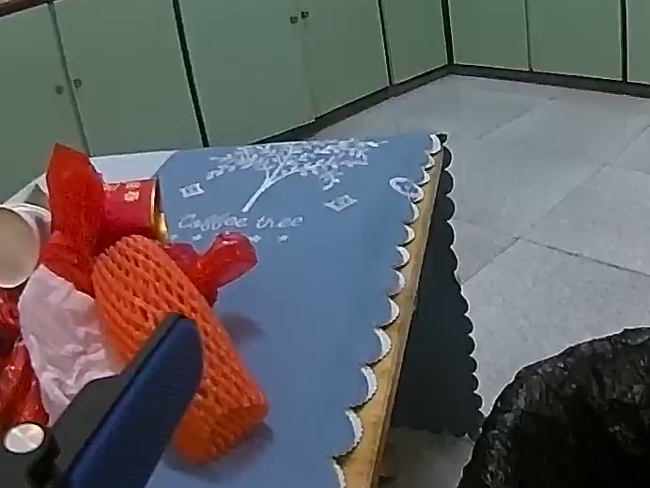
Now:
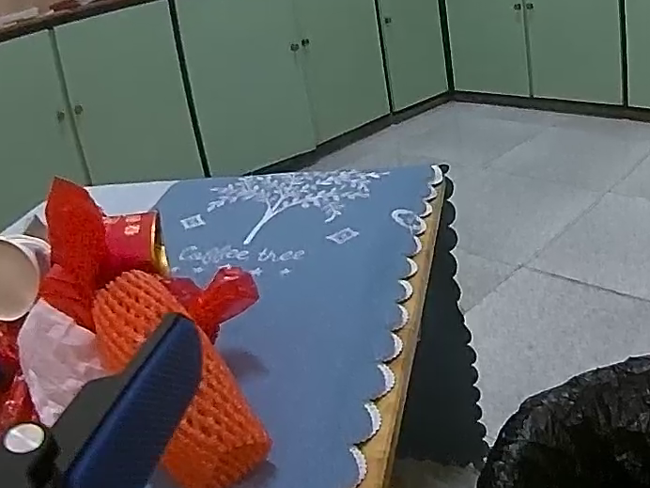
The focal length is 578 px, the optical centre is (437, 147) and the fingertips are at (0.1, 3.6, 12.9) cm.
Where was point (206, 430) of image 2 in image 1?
[204, 392]
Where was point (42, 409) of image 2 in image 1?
[42, 374]
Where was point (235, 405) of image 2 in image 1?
[232, 367]
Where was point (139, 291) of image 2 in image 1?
[138, 256]
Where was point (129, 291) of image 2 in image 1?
[128, 255]
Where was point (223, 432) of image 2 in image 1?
[219, 393]
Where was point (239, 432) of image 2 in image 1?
[235, 393]
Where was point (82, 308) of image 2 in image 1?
[81, 273]
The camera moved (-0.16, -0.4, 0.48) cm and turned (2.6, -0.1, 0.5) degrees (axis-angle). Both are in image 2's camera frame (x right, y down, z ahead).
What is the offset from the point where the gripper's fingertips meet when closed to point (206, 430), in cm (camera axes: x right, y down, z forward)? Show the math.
Same point in image 1: (204, 392)
Lens distortion: too large to triangulate
Estimated depth ~ 23.6 cm
Right of the camera ~ -11.0 cm
Down from the camera ~ 13.5 cm
Offset = (right, down, depth) - fingertips = (-11.0, 13.5, 23.6) - (0.1, 3.6, 12.9) = (-11.1, 9.9, 10.7) cm
Is that point where the fingertips would close? no
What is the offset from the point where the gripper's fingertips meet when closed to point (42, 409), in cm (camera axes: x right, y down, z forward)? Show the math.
Same point in image 1: (42, 374)
Lens distortion: too large to triangulate
Estimated depth ~ 22.2 cm
Right of the camera ~ -20.2 cm
Down from the camera ~ 13.4 cm
Offset = (right, down, depth) - fingertips = (-20.2, 13.4, 22.2) - (0.1, 3.6, 12.9) = (-20.3, 9.8, 9.3) cm
Is that point where the fingertips would close? no
